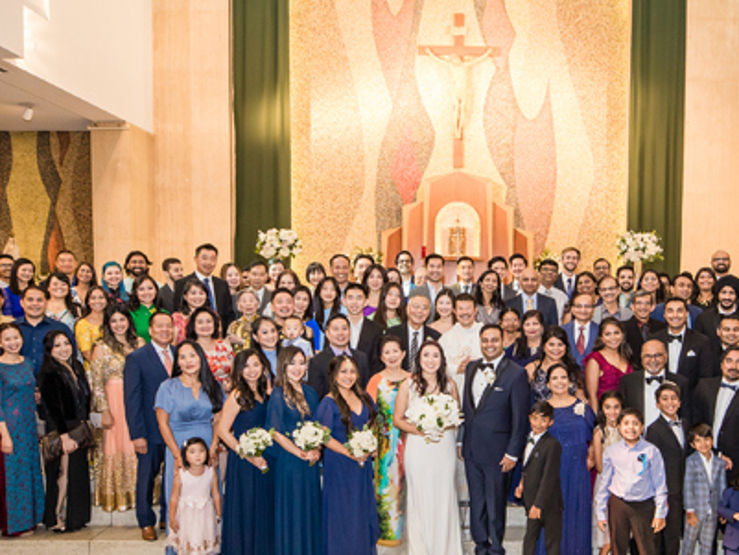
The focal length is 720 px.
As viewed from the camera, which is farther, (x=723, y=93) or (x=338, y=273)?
(x=723, y=93)

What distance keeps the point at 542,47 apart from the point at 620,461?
9.72m

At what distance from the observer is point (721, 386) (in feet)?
15.4

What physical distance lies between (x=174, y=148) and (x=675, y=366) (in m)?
9.47

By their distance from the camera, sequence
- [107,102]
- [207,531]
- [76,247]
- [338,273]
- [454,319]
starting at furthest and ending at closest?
[76,247], [107,102], [338,273], [454,319], [207,531]

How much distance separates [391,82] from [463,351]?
8.25m

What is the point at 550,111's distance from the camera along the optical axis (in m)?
12.5

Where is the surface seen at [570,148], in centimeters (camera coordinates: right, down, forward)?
(354, -223, 1243)

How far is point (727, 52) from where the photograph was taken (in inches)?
459

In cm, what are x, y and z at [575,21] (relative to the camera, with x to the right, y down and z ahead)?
(361, -440, 1249)

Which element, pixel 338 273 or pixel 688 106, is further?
pixel 688 106

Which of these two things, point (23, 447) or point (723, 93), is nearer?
point (23, 447)

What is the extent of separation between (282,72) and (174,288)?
233 inches

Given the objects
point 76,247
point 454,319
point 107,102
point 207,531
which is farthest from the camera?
point 76,247

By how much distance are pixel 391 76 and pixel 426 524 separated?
9629 millimetres

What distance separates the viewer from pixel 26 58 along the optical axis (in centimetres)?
921

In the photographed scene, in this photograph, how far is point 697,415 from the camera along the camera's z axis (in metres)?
4.78

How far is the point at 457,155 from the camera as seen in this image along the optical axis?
11.8m

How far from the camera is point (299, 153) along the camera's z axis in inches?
507

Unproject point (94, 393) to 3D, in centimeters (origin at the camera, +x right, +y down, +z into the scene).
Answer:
(-209, 92, 585)

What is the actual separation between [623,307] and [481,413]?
2.93m

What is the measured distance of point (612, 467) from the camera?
445cm

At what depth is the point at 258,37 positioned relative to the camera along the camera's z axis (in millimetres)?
12566
